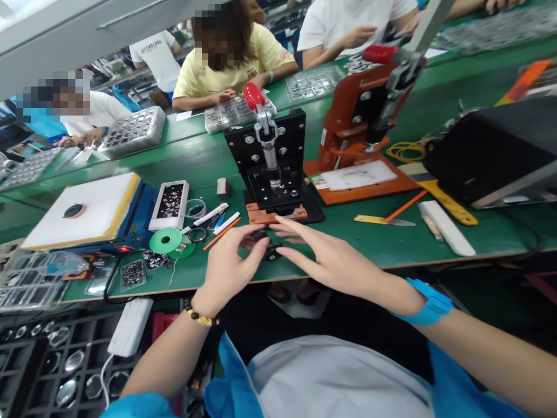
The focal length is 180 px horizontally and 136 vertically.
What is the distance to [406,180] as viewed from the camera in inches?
17.12

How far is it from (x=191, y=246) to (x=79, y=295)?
32.2cm

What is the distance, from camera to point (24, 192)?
30.13 inches

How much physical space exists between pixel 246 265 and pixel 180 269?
0.214 metres

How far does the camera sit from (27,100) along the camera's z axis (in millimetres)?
1048

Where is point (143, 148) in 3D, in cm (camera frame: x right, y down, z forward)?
(-57.8, -35.3, 66.1)

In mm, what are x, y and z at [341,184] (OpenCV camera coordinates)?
(122, -67, 429)

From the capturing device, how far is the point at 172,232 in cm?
33.4

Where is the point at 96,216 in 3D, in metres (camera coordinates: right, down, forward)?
(-0.356, 0.019, 0.276)

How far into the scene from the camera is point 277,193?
0.328 metres

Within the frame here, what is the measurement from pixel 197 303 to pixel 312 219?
281 mm

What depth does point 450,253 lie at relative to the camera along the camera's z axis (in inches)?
14.67

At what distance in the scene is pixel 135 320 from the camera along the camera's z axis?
37.2 cm

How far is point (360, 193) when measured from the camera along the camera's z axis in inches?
16.65

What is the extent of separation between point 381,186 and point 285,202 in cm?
22.1

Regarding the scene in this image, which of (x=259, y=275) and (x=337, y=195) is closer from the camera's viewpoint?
(x=259, y=275)

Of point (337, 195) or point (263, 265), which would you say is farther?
point (337, 195)

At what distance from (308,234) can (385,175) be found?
27.3cm

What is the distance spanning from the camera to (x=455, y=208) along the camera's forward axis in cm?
40.5

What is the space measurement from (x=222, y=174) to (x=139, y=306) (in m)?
0.538
